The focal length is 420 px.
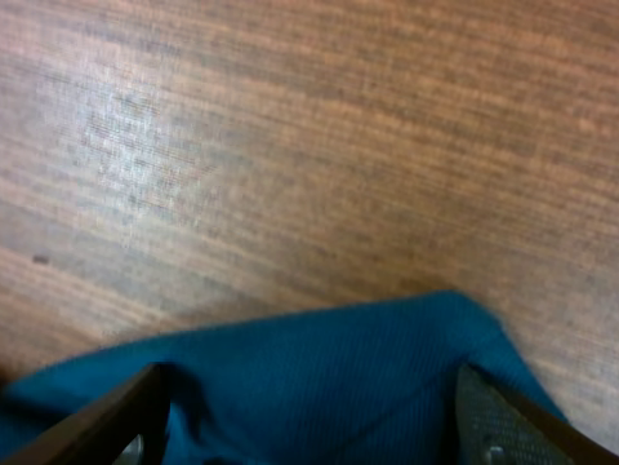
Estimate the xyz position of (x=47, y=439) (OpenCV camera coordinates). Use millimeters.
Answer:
(-38, 30, 61)

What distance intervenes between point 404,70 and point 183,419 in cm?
10.0

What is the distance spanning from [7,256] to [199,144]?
66mm

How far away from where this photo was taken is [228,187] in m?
0.108

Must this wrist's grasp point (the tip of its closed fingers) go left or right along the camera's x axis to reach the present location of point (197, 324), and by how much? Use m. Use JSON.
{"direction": "left", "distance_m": 0.032}

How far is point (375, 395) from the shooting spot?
0.096 meters

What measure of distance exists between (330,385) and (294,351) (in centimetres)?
1.1

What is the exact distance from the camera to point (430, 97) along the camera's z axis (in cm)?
9.9

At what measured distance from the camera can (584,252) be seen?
0.306 ft

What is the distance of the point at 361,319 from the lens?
98mm

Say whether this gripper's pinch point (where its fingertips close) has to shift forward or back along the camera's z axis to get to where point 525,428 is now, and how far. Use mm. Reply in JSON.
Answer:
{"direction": "back", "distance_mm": 29}

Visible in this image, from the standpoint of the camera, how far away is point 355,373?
3.80 inches

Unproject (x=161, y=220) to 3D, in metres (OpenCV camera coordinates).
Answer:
(-0.039, -0.003, 0.112)

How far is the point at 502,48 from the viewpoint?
0.095m

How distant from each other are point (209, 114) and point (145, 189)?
0.027m

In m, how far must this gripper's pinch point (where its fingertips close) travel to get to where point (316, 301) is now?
0.020

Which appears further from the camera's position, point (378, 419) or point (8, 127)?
point (8, 127)

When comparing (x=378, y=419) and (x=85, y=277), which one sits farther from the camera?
(x=85, y=277)

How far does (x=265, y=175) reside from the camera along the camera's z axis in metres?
0.107

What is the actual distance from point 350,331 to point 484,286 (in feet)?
0.110

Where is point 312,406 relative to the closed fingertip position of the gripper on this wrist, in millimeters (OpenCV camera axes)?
(-2, 6, 2)

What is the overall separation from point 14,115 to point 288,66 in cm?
8.0

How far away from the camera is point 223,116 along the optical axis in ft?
0.355

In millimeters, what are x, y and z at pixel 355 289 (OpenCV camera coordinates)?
(11, 14, 103)
